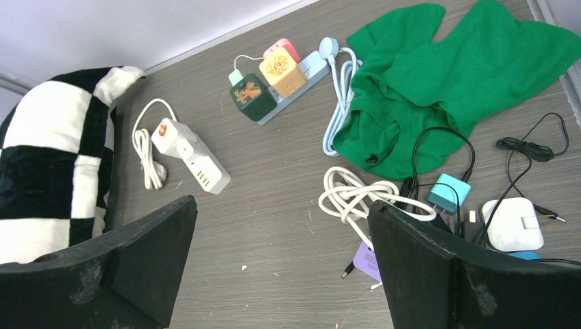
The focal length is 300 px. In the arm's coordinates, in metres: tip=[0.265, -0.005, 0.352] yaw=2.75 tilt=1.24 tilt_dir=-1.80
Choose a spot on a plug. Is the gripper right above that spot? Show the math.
Plug: at (442, 198)
Going straight down, the gripper lands at: (378, 246)
Gap right in the image ≈ 0.095 m
Gap up in the image ≈ 0.058 m
Image right, in the arm's axes = (cos(yaw), sin(yaw)) = (cos(2.75), sin(2.75)) = (-0.924, 0.382)
Image up, in the arm's axes = (-sin(yaw), cos(yaw)) = (-0.382, -0.924)
Move = gap right * image right + gap up * image up = 0.095 * (-0.924, 0.382) + 0.058 * (-0.382, -0.924) = (-0.110, -0.017) m
New position = tip + move = (0.265, -0.005) + (-0.110, -0.017) = (0.155, -0.022) m
Distance to move = sqrt((-0.110)^2 + (-0.017)^2) = 0.111 m
Lined up (within 0.02 m)? 0.111 >= 0.02, so no
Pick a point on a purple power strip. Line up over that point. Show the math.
Purple power strip: at (364, 260)
Going straight down, the gripper lands at: (378, 246)
Gap right in the image ≈ -0.017 m
Gap up in the image ≈ -0.020 m
Image right, in the arm's axes = (cos(yaw), sin(yaw)) = (cos(2.75), sin(2.75)) = (-0.924, 0.382)
Image up, in the arm's axes = (-sin(yaw), cos(yaw)) = (-0.382, -0.924)
Move = gap right * image right + gap up * image up = -0.017 * (-0.924, 0.382) + (-0.020) * (-0.382, -0.924) = (0.023, 0.012) m
New position = tip + move = (0.265, -0.005) + (0.023, 0.012) = (0.288, 0.007) m
Distance to move = sqrt(0.023^2 + 0.012^2) = 0.026 m
Lined up before moving (within 0.02 m)? 0.026 >= 0.02, so no
